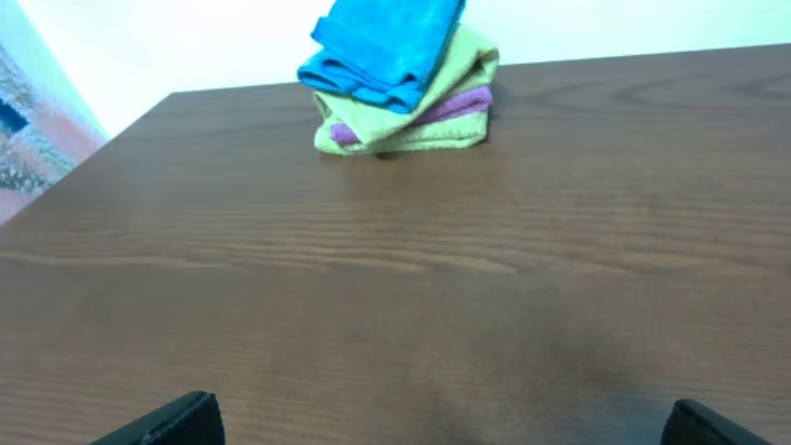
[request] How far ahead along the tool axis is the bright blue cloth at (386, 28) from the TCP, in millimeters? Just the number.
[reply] 407
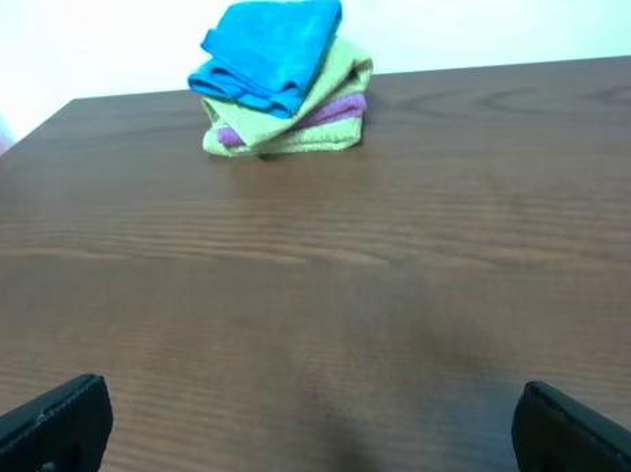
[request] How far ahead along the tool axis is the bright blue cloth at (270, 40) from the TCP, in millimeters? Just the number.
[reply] 407
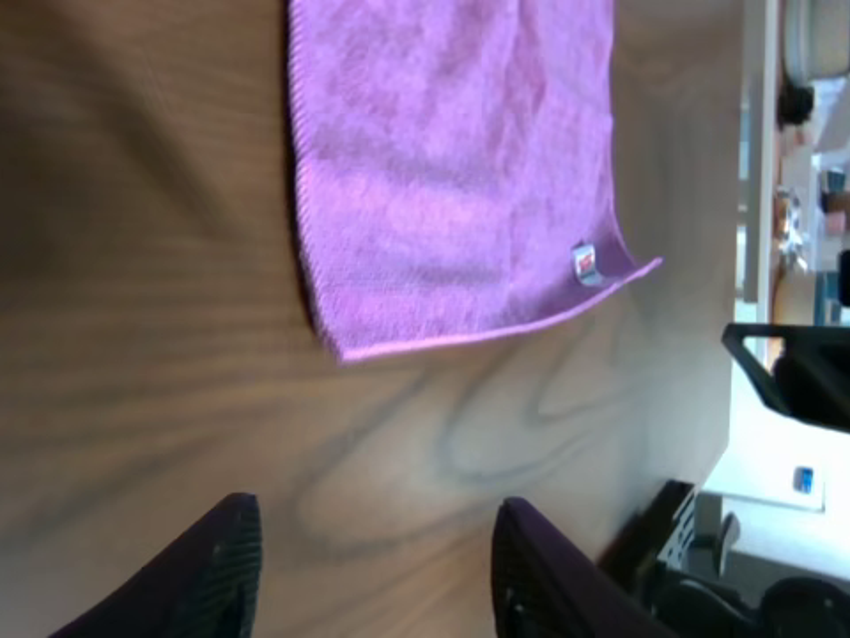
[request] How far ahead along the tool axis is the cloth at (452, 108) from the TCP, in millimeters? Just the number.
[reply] 199
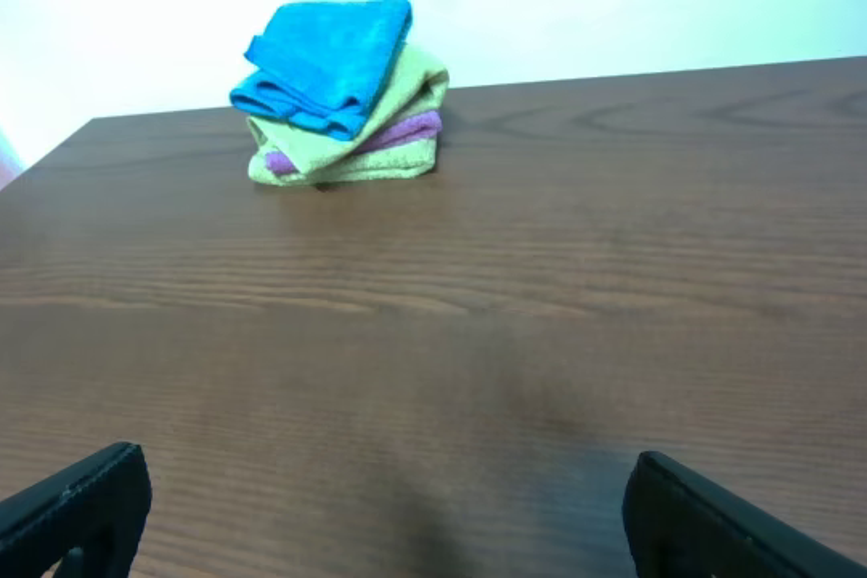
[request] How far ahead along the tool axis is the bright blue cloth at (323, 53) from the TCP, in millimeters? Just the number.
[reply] 401
